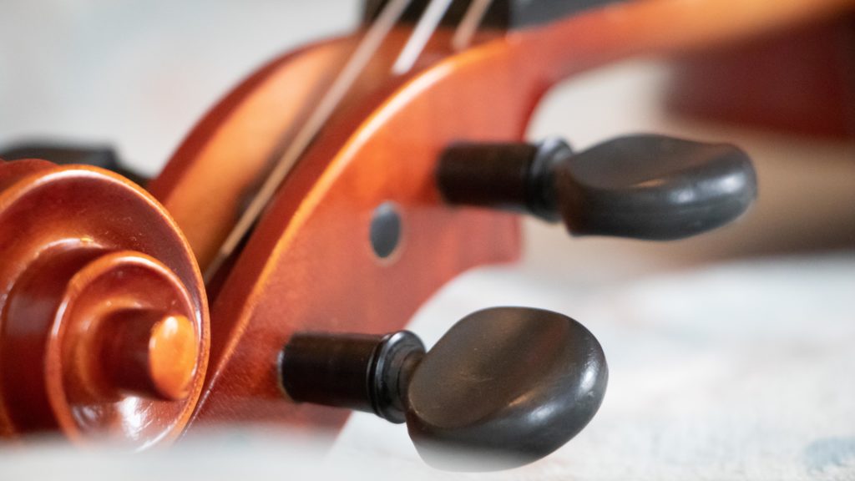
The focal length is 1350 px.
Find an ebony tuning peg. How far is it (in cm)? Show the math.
Pixel: (462, 384)
Endpoints: (282, 374), (603, 392)
Span in the image = √((603 − 282)² + (392 − 374)²) = 322 px
True span ≈ 3.2 cm
Distance = focal length × true span ÷ span in the image = 1350 × 3.2 ÷ 322 = 13.4 cm
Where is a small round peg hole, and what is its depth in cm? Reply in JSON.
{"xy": [386, 230], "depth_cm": 17.8}
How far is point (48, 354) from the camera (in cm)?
12.1
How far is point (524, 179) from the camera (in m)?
0.173
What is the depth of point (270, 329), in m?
0.155
